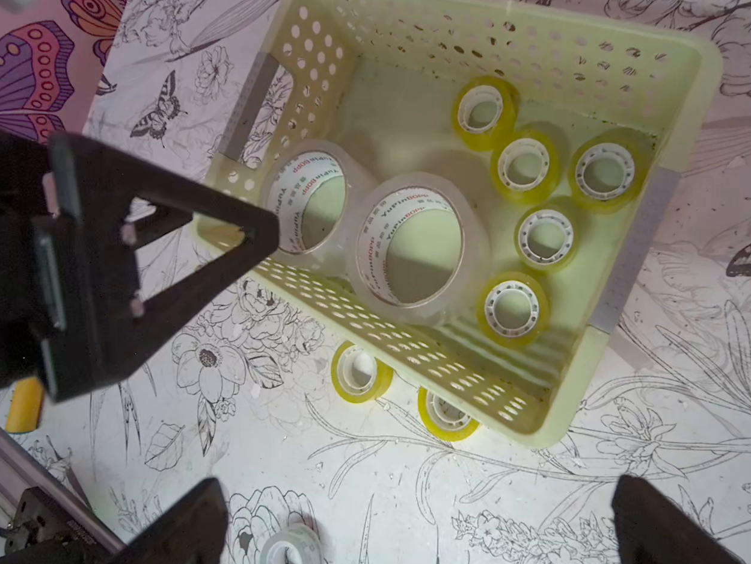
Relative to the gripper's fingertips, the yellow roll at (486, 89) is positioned 4.8 centimetres to the right, 6.6 centimetres up and 27.8 centimetres forward.
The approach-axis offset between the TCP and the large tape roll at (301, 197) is 29.4 centimetres.
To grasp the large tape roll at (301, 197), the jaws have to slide left.
